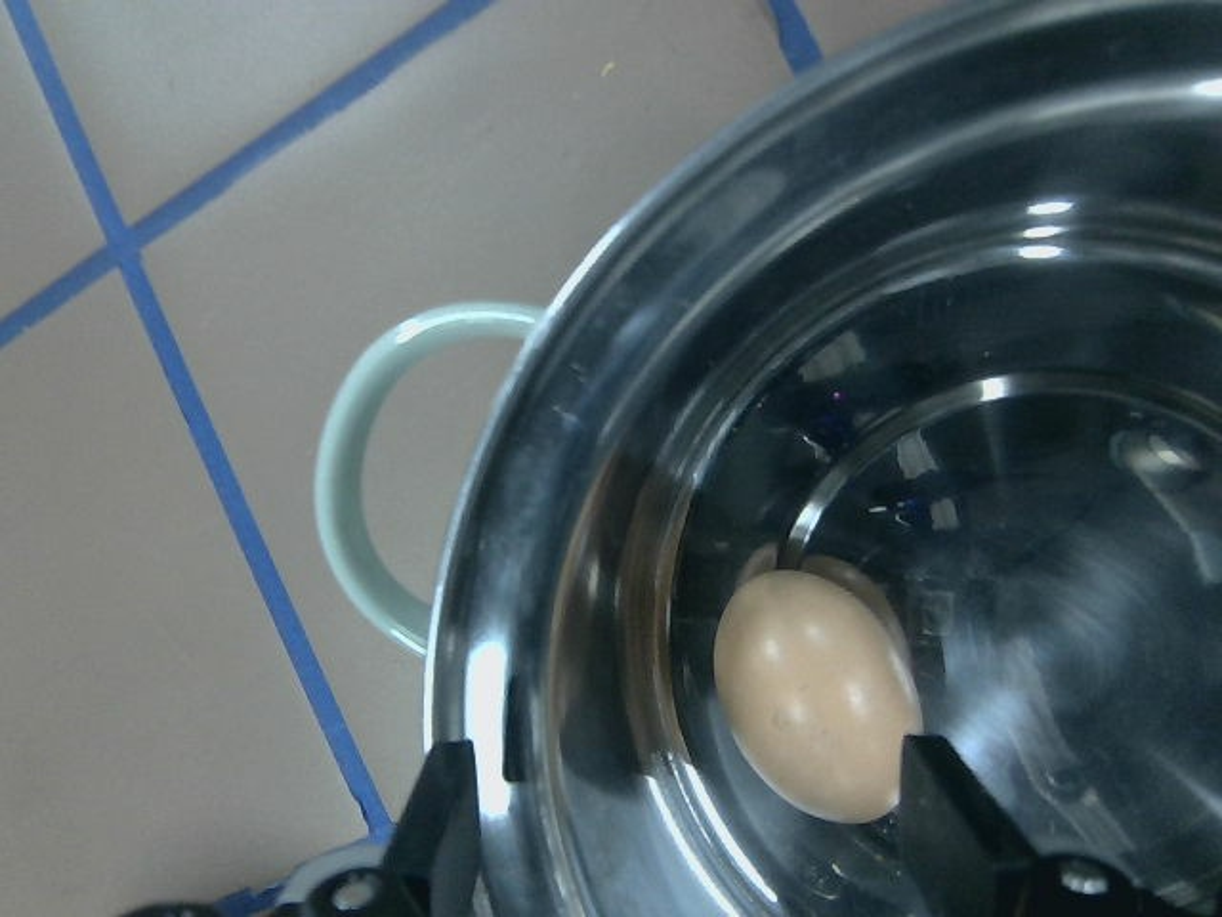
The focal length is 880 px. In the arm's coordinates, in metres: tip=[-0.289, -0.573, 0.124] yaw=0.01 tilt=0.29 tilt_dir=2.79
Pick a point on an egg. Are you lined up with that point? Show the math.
Egg: pixel (816, 696)
Where the gripper would land: (728, 698)
Gap right in the picture ≈ 0.021 m
Gap up in the picture ≈ 0.002 m
Picture right, in the arm's axes = (cos(yaw), sin(yaw)) = (cos(0.01), sin(0.01)) = (1.000, 0.010)
Picture up, in the arm's axes = (-sin(yaw), cos(yaw)) = (-0.010, 1.000)
Move = gap right × picture right + gap up × picture up = 0.021 × (1.000, 0.010) + 0.002 × (-0.010, 1.000) = (0.021, 0.002) m
Target = tip + move = (-0.289, -0.573) + (0.021, 0.002) = (-0.268, -0.571) m
Distance to move = √(0.021² + 0.002²) = 0.021 m
Lined up (within 0.02 m)? 0.021 ≥ 0.02, so no
